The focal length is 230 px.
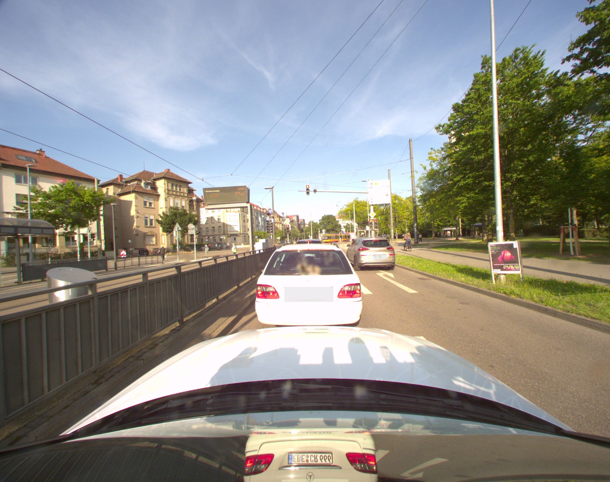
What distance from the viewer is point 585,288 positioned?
16.6 feet

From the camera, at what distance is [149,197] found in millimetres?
46479

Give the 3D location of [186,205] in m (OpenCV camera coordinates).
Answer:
(-27.78, -7.67, 51.74)

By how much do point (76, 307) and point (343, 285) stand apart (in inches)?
297

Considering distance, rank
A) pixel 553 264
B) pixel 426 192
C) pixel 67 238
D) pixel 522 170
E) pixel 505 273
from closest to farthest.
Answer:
pixel 505 273 < pixel 553 264 < pixel 522 170 < pixel 426 192 < pixel 67 238

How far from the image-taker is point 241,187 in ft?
28.1

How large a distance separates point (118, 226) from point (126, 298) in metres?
56.2

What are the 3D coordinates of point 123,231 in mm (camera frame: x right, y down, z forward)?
(-37195, -1559, 45641)

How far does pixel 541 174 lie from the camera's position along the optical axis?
13245mm

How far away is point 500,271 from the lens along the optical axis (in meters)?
6.54

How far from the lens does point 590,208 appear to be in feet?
45.3

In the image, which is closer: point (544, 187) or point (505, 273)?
point (505, 273)

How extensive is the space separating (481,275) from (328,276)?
705 cm

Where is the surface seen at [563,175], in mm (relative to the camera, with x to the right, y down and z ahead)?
(12258, -3040, 11006)

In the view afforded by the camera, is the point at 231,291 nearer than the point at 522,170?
Yes

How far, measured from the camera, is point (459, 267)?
9.27 m

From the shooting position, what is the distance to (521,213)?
14.9 metres

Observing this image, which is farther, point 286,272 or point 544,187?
point 544,187

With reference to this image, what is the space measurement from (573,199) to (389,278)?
12216mm

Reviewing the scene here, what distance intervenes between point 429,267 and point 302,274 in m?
8.75

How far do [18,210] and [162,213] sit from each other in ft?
55.9

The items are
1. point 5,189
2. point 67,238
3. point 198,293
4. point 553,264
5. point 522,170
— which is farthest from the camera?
point 67,238

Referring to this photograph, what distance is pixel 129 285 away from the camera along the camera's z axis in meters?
2.68
